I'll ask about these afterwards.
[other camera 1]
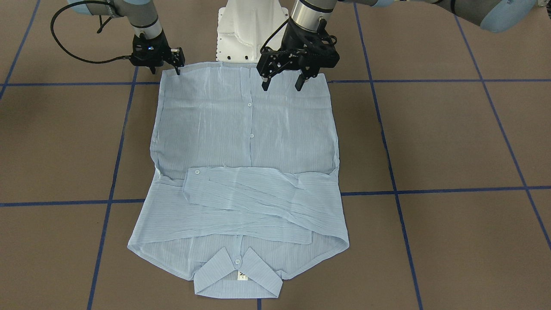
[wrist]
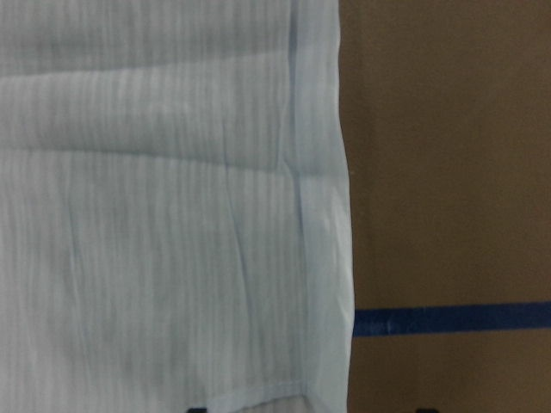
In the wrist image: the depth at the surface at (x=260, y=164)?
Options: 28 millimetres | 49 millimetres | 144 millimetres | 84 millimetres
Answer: 144 millimetres
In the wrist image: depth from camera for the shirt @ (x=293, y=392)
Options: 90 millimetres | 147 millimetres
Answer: 147 millimetres
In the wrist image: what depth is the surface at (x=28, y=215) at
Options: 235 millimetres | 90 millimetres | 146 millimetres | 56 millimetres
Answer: 146 millimetres
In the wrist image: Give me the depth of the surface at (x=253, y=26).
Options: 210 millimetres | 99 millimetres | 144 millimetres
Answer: 144 millimetres
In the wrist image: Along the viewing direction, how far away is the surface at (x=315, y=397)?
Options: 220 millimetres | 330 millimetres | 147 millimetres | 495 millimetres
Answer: 147 millimetres
